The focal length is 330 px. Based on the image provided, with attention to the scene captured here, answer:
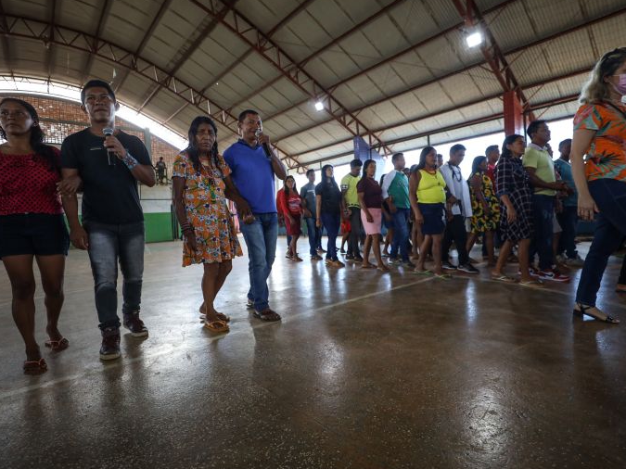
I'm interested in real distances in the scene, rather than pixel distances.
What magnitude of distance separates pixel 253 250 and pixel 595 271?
235cm

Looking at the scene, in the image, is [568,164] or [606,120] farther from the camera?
[568,164]

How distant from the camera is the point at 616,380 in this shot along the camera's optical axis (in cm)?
141

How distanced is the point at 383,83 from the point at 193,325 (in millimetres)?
11858

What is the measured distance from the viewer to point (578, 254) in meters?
5.29

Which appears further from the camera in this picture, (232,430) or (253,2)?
(253,2)

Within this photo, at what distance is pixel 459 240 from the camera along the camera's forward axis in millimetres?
4521

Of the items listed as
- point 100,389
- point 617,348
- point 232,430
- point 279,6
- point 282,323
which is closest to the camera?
point 232,430

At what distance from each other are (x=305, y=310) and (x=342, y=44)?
1055 cm

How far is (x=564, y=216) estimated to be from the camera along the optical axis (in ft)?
14.8

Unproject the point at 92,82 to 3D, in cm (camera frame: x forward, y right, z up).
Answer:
(202, -139, 95)

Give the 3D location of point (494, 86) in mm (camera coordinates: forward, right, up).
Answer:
(10666, 5855, 4778)

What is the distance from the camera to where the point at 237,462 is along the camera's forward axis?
1.00m

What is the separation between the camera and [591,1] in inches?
309

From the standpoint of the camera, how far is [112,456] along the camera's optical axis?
1.04m

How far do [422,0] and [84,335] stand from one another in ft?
34.5

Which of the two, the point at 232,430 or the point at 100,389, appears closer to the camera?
the point at 232,430

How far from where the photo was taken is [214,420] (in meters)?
1.22

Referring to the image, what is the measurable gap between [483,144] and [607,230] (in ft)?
39.9

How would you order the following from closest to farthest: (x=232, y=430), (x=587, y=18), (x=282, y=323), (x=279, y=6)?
1. (x=232, y=430)
2. (x=282, y=323)
3. (x=587, y=18)
4. (x=279, y=6)

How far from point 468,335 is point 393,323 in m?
0.48

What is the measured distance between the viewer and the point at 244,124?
258 cm

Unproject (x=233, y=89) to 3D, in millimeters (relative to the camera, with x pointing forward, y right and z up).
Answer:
(14579, -3596, 6509)
